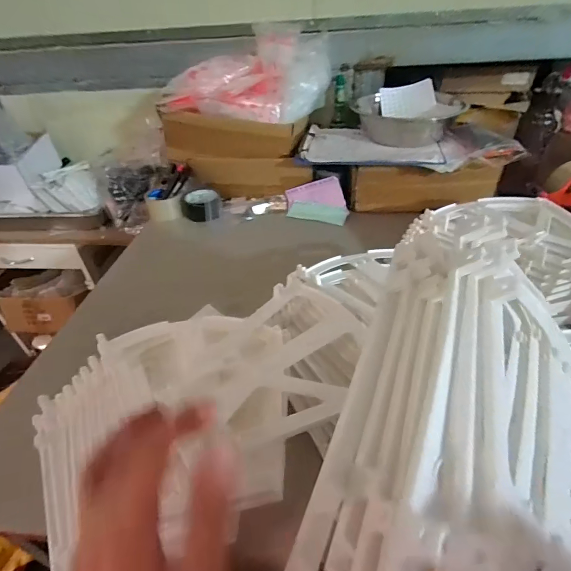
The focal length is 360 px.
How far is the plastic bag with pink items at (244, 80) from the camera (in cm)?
83.1
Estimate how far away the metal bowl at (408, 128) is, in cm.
81.9
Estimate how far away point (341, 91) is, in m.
0.922
